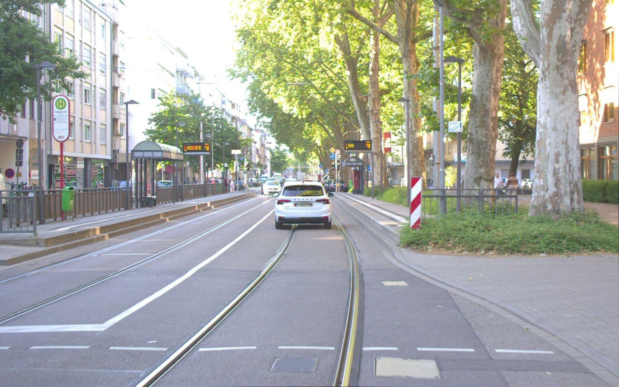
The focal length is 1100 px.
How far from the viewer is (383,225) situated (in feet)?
102

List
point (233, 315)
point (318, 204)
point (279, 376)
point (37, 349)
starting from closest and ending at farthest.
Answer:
1. point (279, 376)
2. point (37, 349)
3. point (233, 315)
4. point (318, 204)

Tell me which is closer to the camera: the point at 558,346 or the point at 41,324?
the point at 558,346

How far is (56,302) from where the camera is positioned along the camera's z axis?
13991 millimetres

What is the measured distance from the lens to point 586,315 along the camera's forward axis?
40.2ft

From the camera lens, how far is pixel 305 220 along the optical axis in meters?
32.5

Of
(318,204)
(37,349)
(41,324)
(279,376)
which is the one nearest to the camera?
(279,376)

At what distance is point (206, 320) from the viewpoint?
11992 millimetres

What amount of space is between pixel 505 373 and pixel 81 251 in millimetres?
15068

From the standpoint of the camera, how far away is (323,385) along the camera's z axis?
8.19m

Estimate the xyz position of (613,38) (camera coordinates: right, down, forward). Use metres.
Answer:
(16.38, -8.05, 59.12)

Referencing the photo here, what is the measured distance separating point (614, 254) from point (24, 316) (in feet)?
37.0

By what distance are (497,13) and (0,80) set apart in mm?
22299

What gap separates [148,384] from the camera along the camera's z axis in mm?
8211

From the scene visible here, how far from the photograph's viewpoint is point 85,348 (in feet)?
32.5

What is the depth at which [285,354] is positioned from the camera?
375 inches

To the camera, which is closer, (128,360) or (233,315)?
(128,360)

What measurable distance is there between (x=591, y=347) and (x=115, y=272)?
9.85 m

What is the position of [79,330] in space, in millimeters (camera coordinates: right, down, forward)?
(-2284, 1406, 11076)

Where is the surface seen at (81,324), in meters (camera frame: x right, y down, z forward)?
(-2.38, 1.41, 11.60)

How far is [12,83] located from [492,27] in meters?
22.0

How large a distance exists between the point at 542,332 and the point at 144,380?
4.65 meters
